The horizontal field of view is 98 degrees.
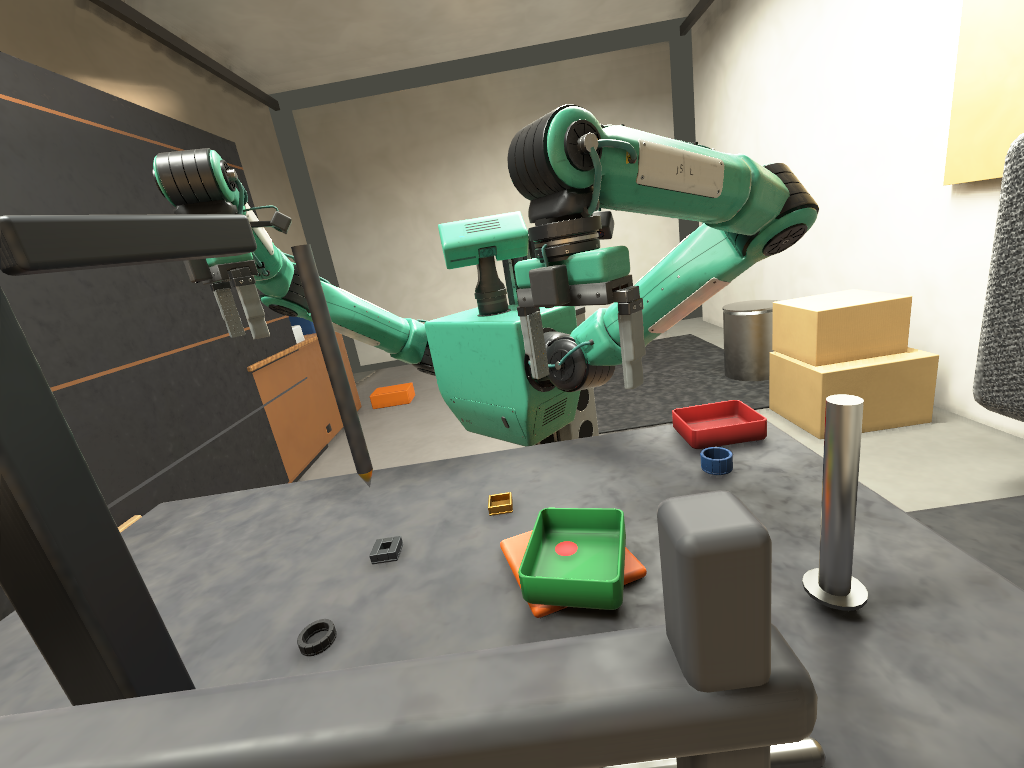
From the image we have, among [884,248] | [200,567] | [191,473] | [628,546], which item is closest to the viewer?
[628,546]

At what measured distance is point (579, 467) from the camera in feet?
2.387

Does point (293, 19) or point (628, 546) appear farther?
point (293, 19)

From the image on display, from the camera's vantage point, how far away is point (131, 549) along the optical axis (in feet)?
2.331

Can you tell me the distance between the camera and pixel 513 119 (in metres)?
5.102

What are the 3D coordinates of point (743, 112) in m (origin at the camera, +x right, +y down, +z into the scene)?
(1.909, -2.238, 3.707)

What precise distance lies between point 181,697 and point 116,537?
0.181 metres

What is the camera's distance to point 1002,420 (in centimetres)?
204.6

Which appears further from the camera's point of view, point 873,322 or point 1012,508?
point 873,322

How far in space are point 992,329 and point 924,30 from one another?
161.1 cm

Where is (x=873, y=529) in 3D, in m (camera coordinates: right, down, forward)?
(0.394, 0.159, 0.490)

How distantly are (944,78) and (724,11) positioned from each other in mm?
2408

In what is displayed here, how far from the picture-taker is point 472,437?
117.82 inches

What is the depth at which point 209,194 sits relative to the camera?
599 mm

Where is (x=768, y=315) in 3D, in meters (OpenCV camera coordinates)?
(1.676, -0.448, 2.939)

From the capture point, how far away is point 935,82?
6.905 ft

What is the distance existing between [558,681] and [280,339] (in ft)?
10.081

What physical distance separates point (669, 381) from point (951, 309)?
1.550m

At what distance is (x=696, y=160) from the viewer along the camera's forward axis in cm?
46.2

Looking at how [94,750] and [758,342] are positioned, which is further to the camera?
[758,342]

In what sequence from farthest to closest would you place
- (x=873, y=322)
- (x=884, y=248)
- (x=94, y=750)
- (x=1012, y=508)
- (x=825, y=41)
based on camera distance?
(x=825, y=41) > (x=884, y=248) > (x=873, y=322) > (x=1012, y=508) > (x=94, y=750)

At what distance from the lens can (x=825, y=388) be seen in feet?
7.096

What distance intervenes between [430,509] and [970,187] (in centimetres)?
278.2
